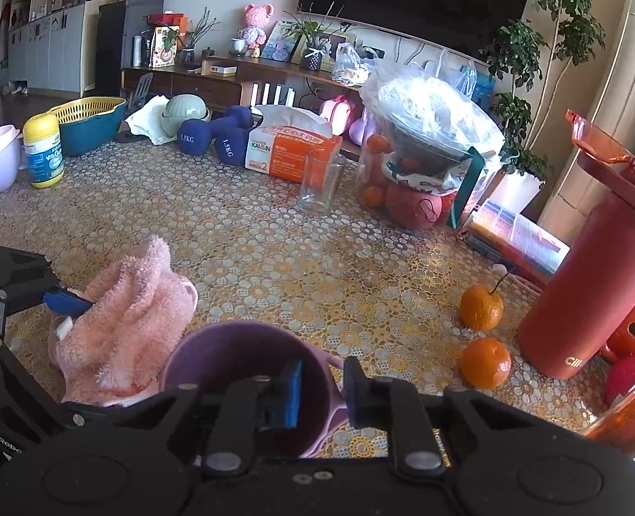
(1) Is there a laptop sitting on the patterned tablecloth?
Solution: No, there isn't.
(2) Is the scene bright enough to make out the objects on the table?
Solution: Yes, the table is well lit and its objects are easy to make out.
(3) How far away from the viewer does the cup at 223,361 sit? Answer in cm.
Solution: 16.2
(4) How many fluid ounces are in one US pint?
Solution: 16 fluid ounces
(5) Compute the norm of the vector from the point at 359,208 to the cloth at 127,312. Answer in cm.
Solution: 36.6
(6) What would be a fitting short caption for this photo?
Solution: Robot gripper over a cluttered living-room table
